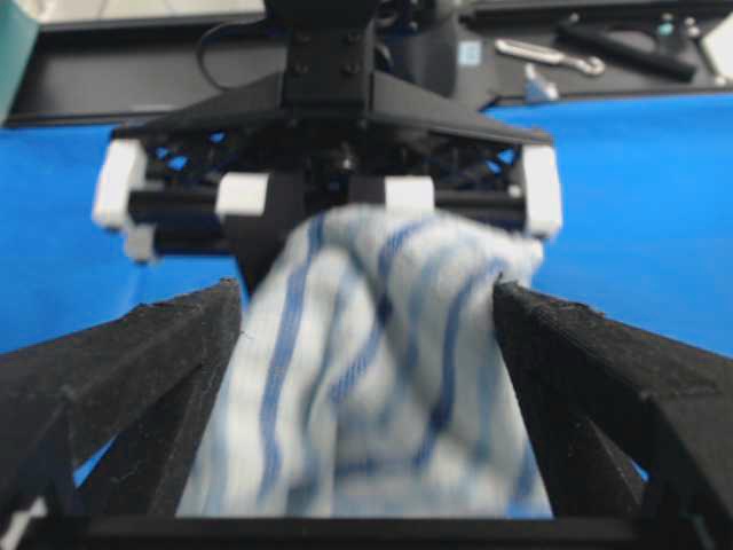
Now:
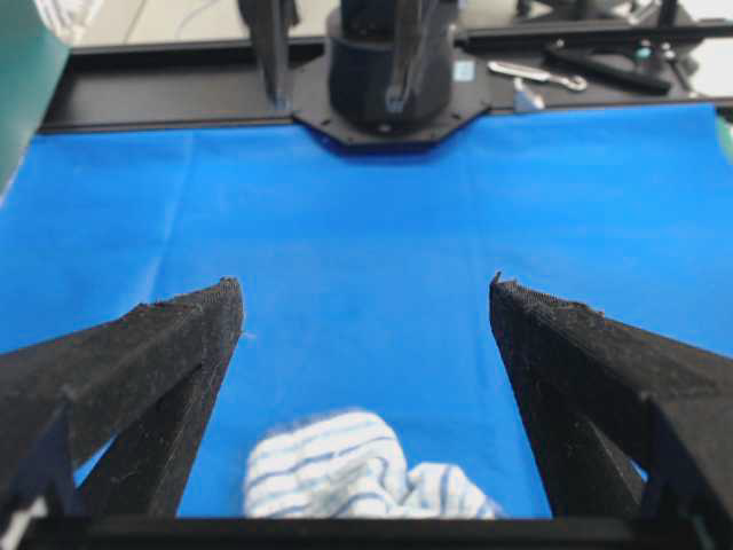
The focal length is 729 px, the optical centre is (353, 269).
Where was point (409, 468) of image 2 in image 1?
hidden
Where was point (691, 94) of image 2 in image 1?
[718, 79]
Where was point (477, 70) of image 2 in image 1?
[484, 53]
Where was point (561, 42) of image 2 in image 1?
[575, 17]
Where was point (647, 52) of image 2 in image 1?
[670, 28]
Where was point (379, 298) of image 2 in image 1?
hidden
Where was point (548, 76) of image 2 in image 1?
[561, 57]
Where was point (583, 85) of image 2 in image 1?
[600, 68]
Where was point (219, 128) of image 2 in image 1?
hidden
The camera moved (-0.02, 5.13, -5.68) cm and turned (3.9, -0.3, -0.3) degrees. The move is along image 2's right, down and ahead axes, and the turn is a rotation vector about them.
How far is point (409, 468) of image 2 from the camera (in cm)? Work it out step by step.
In image 1: hidden, so can't triangulate
Depth by eye ≈ 46.4 cm
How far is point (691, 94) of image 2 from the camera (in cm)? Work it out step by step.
In image 1: (718, 79)
Lens distortion: small
Corrected for the turn = (718, 79) rotated by (-3.9, 0.3, 0.3) degrees = (718, 133)
Disparity in y = 133 - 94 = 39 px
Pixels from centre = 133 - 269 = -136 px
Depth = (focal length × move down - pixels from centre × move ahead) / disparity = (729 × 5.13 - (-136) × (-5.68)) / 39 = (3739.77 - 772.48) / 39 = 2967.29 / 39 = 76.1 cm
